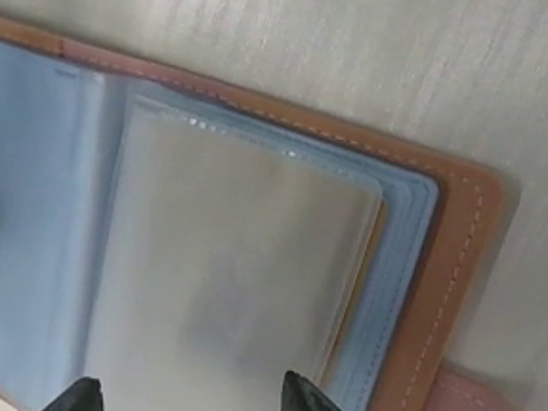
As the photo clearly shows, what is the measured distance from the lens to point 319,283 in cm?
15.9

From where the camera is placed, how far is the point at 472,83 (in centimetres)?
14.1

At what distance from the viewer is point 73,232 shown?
0.583 feet

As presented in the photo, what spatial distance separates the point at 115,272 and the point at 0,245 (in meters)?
0.04

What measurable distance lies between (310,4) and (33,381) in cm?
12.0

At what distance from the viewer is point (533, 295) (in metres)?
0.14

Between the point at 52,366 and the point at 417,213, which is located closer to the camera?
the point at 417,213

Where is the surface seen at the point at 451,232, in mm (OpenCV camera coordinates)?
(33, 5, 145)

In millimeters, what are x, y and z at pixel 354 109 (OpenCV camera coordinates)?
(15, -18, 151)

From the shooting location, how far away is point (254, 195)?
0.519ft

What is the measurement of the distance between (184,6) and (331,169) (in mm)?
48

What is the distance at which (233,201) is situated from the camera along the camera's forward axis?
161 mm

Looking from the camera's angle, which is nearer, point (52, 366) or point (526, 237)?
point (526, 237)

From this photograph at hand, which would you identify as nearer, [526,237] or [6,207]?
[526,237]

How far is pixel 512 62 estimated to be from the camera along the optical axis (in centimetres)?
13.8

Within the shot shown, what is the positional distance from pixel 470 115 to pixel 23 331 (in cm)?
12.4

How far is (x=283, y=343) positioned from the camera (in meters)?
0.16

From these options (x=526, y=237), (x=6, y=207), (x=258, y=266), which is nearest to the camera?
(x=526, y=237)

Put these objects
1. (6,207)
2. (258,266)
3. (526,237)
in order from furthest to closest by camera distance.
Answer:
(6,207) → (258,266) → (526,237)

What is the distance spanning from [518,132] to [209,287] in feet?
0.24

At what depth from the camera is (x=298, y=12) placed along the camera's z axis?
152 mm

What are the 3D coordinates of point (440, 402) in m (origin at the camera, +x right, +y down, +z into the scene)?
(0.034, 0.041, 0.153)
